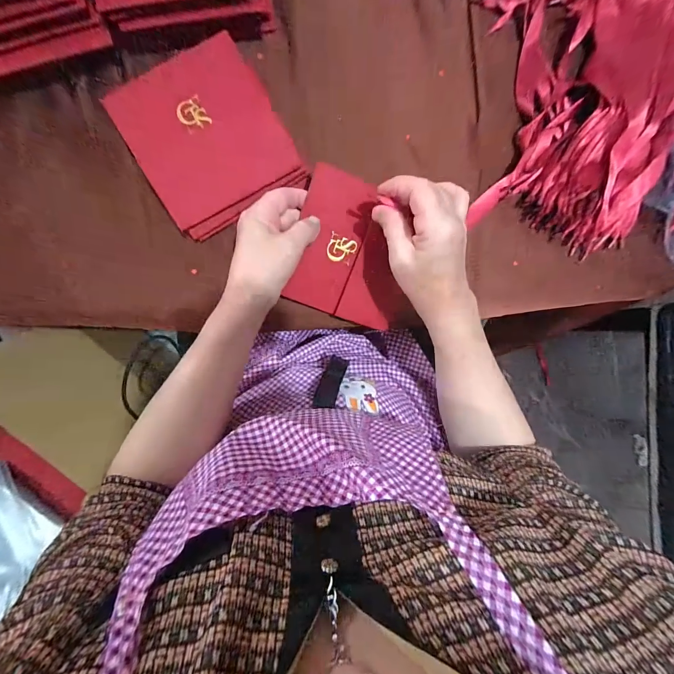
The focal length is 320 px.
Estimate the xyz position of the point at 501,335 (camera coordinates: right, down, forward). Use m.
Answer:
(0.379, -0.004, 0.746)

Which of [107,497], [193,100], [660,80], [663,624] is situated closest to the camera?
[663,624]

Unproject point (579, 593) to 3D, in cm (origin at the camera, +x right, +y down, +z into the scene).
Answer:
(12.6, 13.4, 16.9)

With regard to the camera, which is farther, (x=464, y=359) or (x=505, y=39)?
(x=505, y=39)

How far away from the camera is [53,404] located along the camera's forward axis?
0.72 metres

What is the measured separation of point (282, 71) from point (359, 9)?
0.12 m

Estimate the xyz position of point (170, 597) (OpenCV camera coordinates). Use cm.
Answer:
(-8.4, 13.2, 16.5)

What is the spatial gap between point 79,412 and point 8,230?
58.5 cm

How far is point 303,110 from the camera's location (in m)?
0.36

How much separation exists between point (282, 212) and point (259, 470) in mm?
225

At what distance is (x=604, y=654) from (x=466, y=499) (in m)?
0.09

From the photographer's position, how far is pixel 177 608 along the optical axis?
0.16 m

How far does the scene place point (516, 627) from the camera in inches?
5.75

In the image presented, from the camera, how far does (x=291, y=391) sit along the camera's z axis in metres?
0.38

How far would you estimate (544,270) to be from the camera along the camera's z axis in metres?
0.39

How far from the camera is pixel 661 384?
511 mm

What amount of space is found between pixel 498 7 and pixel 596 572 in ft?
1.76

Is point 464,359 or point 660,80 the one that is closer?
point 464,359

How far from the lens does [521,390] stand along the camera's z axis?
3.096 feet

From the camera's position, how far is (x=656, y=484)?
0.52 metres

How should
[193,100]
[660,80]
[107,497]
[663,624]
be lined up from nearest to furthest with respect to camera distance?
[663,624], [107,497], [193,100], [660,80]

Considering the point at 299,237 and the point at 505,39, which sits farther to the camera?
the point at 505,39

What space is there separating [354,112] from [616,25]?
0.31 m
